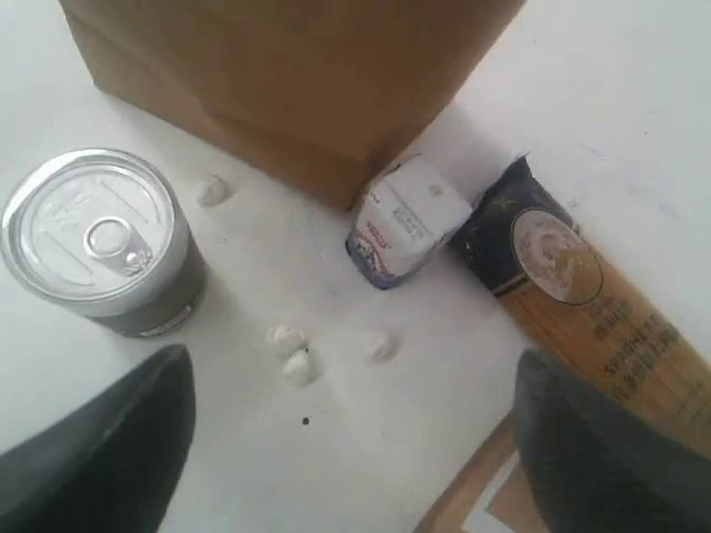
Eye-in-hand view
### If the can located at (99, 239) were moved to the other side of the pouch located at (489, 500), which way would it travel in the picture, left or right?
right

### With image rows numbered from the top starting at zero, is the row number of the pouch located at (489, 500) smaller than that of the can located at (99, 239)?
no

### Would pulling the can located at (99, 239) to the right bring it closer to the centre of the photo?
yes

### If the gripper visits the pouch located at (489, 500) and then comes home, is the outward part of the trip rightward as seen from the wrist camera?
yes

